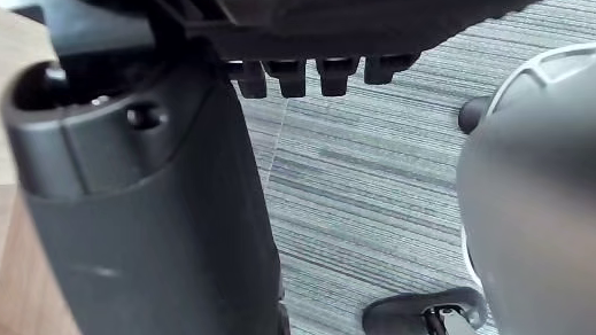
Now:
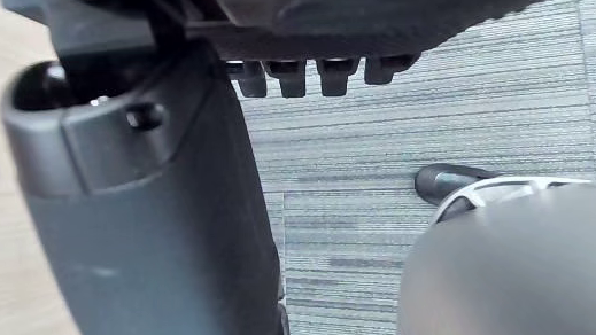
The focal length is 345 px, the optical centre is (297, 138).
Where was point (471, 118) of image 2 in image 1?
[503, 46]
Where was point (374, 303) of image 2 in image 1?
[352, 197]
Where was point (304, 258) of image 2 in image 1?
[297, 142]
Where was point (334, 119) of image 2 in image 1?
hidden
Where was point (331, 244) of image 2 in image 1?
[326, 135]
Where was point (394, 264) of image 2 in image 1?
[381, 167]
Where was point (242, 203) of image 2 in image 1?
on the gripper
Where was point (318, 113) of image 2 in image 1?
hidden
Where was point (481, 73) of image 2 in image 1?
hidden
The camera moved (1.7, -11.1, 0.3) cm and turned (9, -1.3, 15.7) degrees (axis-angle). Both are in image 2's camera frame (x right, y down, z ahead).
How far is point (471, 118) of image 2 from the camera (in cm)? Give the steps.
Match in image 1: (503, 46)
Lens distortion: small
Corrected for the turn = (503, 46) rotated by (-9, 1.3, -15.7) degrees = (480, 49)
Shift in y = 49 - 118 = -69 px
Pixels from centre = 49 - 138 = -89 px
Depth = (focal length · move down - pixels from centre · move ahead) / shift = (345 · (-11.1) - (-89) · 0.3) / (-69) = (-3829.5 - (-26.7)) / (-69) = -3802.8 / (-69) = 55.1 cm
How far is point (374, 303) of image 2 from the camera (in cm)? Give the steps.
Match in image 1: (352, 197)
Lens distortion: small
Corrected for the turn = (352, 197) rotated by (-9, 1.3, -15.7) degrees = (384, 235)
Shift in y = 235 - 303 = -68 px
Pixels from centre = 235 - 138 = 97 px
Depth = (focal length · move down - pixels from centre · move ahead) / shift = (345 · (-11.1) - 97 · 0.3) / (-68) = (-3829.5 - 29.1) / (-68) = -3858.6 / (-68) = 56.7 cm
